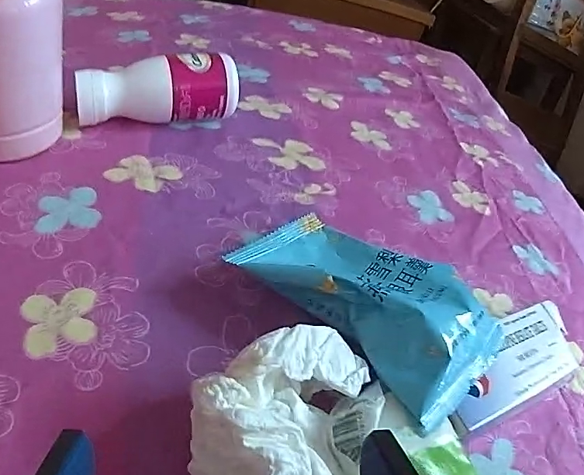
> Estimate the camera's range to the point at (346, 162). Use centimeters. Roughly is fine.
The point at (346, 162) sits about 35 cm away.
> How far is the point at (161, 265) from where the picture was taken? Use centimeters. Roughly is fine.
Depth: 22 cm.
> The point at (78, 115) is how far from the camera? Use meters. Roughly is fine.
The camera is 0.28 m from the point at (78, 115).
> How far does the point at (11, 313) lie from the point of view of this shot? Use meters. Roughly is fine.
Around 0.18 m.
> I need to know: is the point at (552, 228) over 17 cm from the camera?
yes
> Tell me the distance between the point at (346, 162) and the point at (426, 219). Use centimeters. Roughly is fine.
Looks like 7 cm.
